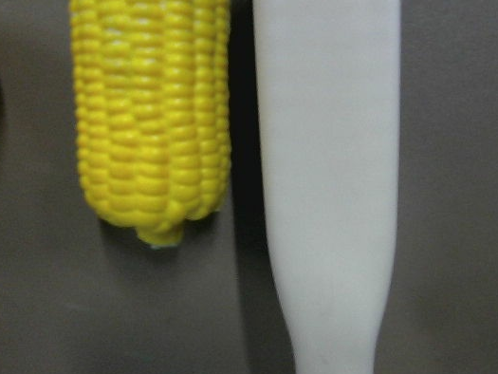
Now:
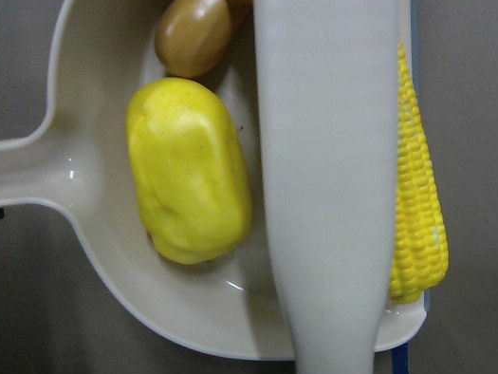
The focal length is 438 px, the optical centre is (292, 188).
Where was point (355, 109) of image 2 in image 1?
moved
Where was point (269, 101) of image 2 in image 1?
moved
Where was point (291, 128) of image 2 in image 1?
moved
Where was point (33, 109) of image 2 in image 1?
out of view
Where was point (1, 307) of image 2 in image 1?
out of view
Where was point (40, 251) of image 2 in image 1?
out of view
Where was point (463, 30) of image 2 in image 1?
out of view
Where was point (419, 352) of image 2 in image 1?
out of view
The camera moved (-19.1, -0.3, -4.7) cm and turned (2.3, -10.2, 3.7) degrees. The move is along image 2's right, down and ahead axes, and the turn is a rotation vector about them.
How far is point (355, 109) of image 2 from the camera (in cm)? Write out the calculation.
Match in image 1: it moved, so can't triangulate
Estimated depth: about 10.8 cm
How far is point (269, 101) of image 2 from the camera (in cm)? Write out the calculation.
Match in image 1: it moved, so can't triangulate
Estimated depth: about 11.3 cm
